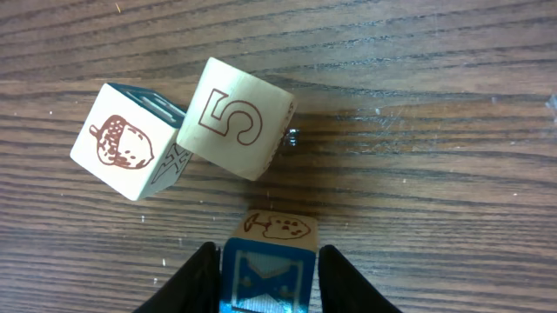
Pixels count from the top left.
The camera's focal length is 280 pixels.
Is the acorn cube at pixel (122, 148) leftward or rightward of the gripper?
left
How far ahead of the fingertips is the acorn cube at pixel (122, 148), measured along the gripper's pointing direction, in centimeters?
about 1.5 cm
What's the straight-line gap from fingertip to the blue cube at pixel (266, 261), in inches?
about 0.4 in
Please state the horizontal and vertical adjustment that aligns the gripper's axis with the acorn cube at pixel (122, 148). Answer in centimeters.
5.2 cm left, 3.4 cm up
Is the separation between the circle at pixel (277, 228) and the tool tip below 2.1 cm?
yes
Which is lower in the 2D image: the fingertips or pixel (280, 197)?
the fingertips
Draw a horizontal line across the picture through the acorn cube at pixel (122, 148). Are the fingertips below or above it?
below
